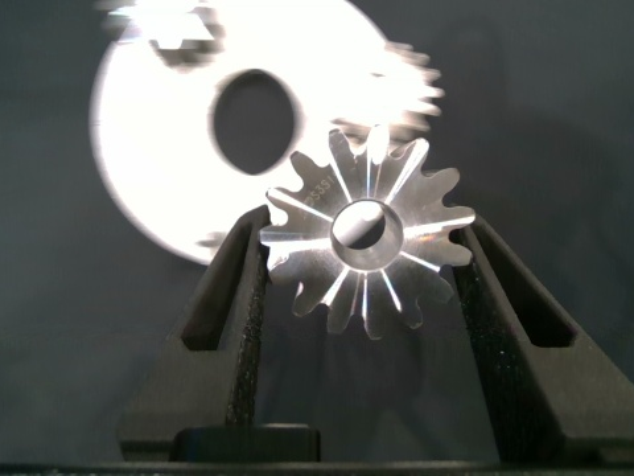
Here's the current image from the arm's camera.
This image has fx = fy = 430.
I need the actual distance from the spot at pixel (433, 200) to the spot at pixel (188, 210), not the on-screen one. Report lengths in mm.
138 mm
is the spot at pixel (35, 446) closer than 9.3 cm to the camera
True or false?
false
